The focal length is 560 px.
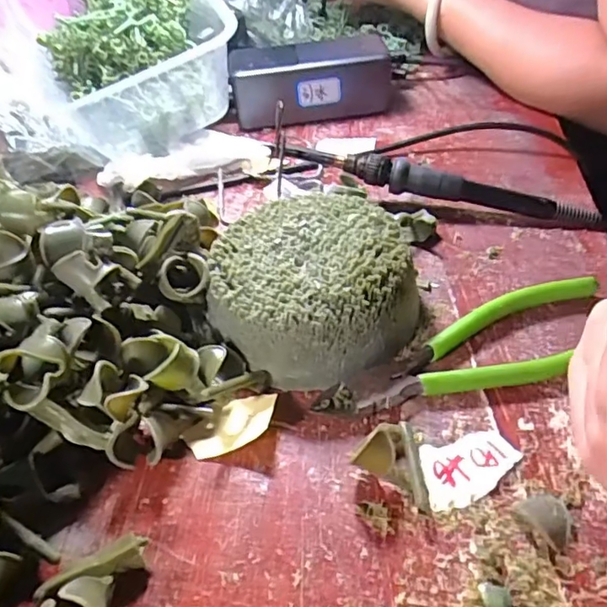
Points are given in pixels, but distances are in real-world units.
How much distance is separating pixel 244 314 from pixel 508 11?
38.1 cm

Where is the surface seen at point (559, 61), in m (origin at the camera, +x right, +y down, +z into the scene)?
(0.197, -0.186, 0.419)

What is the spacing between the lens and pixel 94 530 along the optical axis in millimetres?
228

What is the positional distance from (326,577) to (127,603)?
0.073 m

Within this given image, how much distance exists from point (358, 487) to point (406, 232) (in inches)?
6.58

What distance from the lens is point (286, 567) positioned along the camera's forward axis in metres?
0.211

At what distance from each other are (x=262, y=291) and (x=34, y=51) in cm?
32.8

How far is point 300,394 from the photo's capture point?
26.7 cm

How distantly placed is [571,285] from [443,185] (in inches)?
4.07

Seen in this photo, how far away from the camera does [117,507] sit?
23.5cm

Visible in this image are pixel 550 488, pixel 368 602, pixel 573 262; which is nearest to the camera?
pixel 368 602

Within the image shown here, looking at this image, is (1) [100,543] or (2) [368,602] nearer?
(2) [368,602]

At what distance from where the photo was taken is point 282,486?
0.235m

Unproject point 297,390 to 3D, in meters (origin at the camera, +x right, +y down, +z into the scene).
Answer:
(-0.003, 0.042, 0.268)

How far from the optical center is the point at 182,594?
20.7 cm

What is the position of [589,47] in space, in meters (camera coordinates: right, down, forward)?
(0.212, -0.189, 0.403)

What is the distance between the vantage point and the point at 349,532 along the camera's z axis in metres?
0.218

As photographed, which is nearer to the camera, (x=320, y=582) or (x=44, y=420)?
(x=320, y=582)

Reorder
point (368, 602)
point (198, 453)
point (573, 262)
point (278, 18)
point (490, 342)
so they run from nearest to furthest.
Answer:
point (368, 602), point (198, 453), point (490, 342), point (573, 262), point (278, 18)

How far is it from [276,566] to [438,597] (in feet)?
0.196

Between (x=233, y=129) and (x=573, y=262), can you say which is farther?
(x=233, y=129)

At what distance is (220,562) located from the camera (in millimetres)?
214

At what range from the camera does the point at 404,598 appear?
0.199 meters
